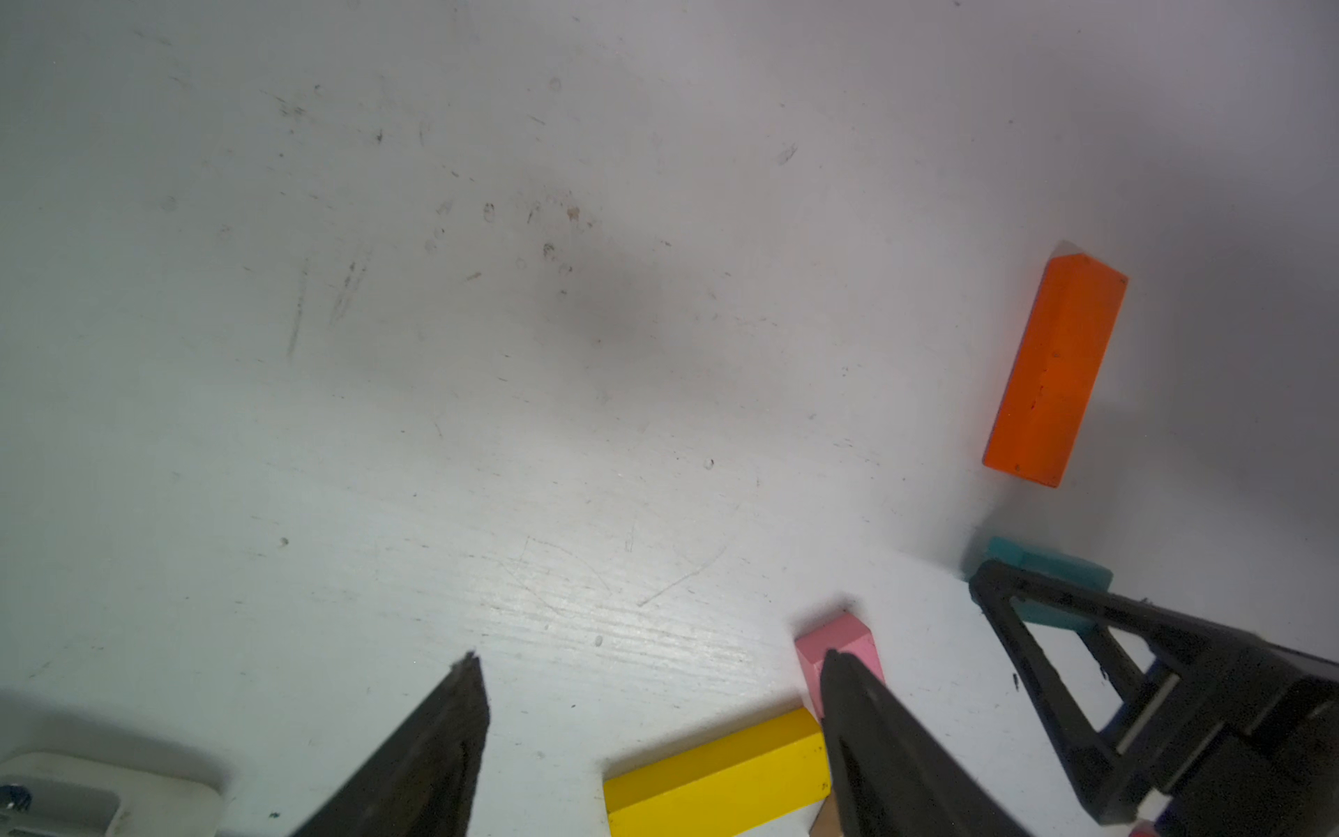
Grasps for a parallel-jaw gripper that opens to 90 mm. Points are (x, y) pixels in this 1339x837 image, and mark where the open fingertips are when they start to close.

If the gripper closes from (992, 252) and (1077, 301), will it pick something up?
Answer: No

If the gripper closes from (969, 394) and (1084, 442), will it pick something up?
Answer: Yes

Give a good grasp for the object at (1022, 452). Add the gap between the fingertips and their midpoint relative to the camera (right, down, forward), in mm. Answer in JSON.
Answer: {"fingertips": [[992, 309], [1087, 444]], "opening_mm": 81, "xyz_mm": [165, -14, 205]}

